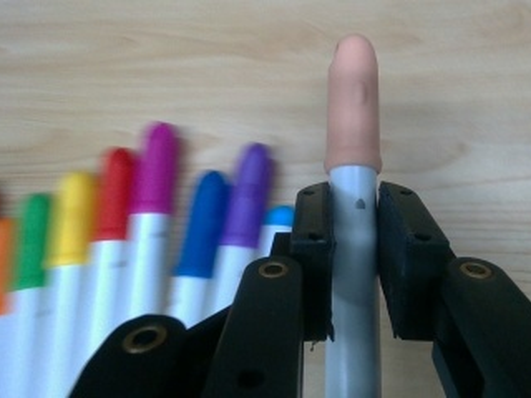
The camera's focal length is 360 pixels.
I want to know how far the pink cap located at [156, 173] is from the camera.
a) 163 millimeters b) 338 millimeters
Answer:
a
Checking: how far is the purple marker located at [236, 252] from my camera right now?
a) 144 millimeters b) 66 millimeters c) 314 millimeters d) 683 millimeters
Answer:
a
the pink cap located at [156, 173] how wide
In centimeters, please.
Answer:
1.6 centimeters
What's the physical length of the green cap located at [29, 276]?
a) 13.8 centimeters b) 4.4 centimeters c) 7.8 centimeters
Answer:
b
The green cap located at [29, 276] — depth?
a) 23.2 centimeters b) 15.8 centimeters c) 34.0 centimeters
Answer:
b
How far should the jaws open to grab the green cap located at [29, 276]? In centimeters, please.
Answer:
1.3 centimeters
